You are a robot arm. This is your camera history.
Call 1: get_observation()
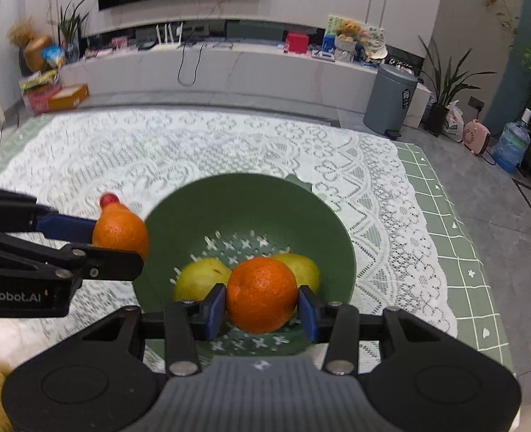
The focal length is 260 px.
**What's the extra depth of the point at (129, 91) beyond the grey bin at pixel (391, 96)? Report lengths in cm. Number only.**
34.9

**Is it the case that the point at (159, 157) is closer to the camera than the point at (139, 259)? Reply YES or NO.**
NO

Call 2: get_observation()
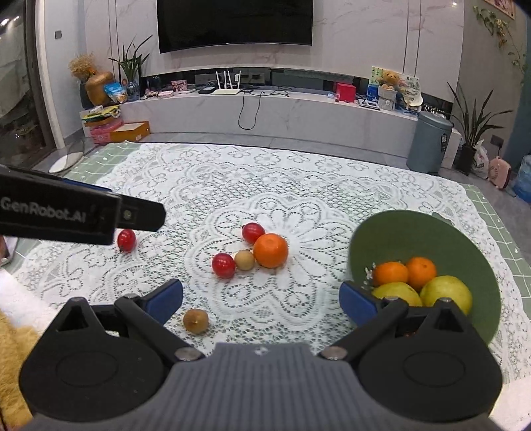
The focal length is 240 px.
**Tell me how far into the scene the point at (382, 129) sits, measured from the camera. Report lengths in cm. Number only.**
149.9

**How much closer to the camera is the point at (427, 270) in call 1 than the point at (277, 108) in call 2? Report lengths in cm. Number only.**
128.1

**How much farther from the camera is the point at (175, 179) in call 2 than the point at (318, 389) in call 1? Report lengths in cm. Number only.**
44.7

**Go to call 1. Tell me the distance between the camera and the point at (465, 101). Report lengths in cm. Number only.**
158.7

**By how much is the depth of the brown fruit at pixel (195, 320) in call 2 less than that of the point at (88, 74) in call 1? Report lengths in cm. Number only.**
128.5

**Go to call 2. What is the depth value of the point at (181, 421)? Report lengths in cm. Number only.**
3.3

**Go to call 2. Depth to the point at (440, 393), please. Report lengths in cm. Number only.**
3.4

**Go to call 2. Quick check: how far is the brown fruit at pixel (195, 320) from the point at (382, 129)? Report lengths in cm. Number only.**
173.0

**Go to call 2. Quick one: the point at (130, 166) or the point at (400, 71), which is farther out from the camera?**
point at (400, 71)

